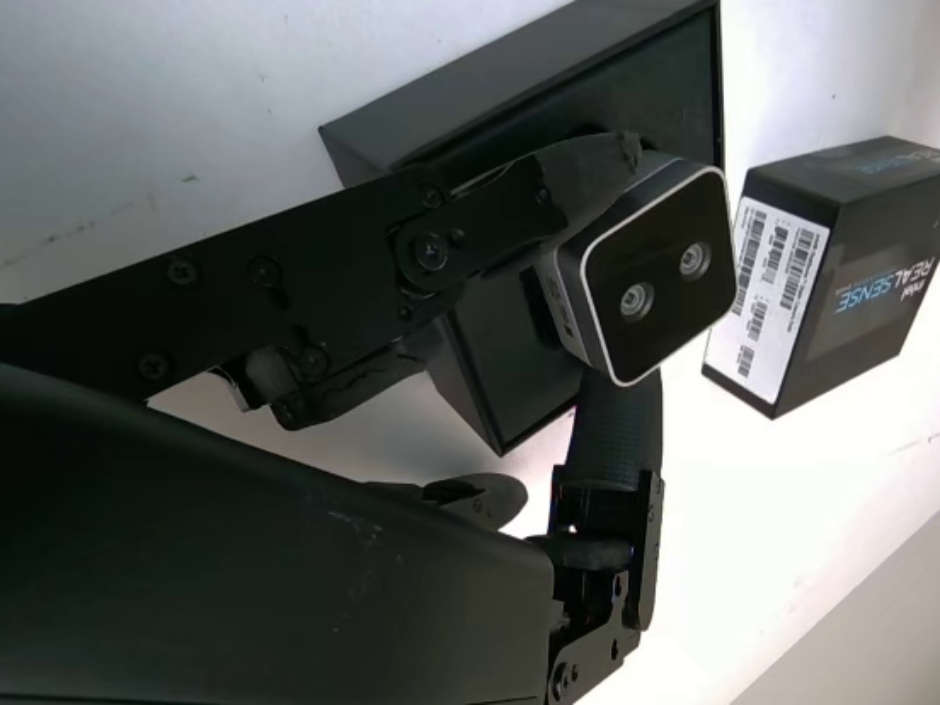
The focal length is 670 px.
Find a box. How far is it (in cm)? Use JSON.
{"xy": [842, 229], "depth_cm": 21.1}
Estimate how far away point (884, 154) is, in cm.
24.2
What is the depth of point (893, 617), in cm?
68.7
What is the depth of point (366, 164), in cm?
12.9
